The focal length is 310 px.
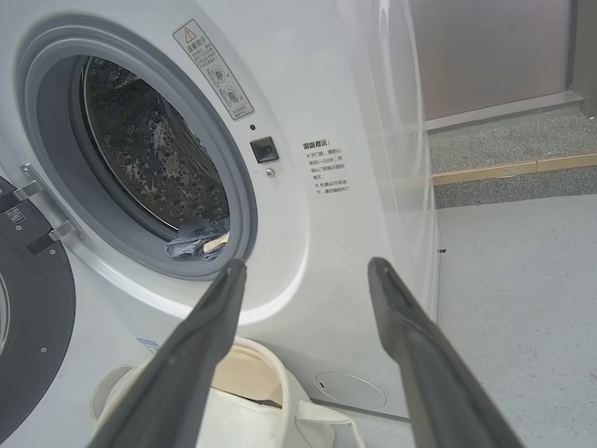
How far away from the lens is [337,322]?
0.377m

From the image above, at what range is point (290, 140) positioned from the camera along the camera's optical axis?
0.254 m

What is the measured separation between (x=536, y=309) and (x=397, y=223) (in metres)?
0.493

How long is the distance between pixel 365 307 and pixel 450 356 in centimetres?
28.5

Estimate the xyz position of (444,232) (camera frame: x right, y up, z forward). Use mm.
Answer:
(402, -24, 832)

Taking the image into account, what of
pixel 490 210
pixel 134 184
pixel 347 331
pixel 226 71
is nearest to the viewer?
pixel 226 71

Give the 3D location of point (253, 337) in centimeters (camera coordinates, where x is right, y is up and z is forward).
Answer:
(-7.0, -17.6, 47.5)

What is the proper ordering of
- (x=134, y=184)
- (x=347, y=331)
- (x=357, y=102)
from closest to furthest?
(x=357, y=102) < (x=347, y=331) < (x=134, y=184)

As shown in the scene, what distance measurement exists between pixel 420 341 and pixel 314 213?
0.725 feet

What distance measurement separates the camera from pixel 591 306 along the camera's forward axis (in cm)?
55.2

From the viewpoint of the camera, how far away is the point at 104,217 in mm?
491

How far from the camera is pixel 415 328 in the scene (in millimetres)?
73

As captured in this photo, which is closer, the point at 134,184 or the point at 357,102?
the point at 357,102

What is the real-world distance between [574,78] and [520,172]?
1.403ft

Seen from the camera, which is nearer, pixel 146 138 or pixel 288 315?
pixel 288 315

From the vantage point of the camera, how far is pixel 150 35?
26.2cm

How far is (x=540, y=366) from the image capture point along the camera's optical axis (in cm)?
50.0

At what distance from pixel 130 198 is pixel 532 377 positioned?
747 millimetres

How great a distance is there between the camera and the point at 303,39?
0.206m

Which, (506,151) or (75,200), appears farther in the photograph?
(506,151)

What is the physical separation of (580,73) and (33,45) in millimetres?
1306

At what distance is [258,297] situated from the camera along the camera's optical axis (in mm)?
443

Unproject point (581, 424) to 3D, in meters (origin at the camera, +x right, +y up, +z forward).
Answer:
(0.416, -0.296, 0.417)
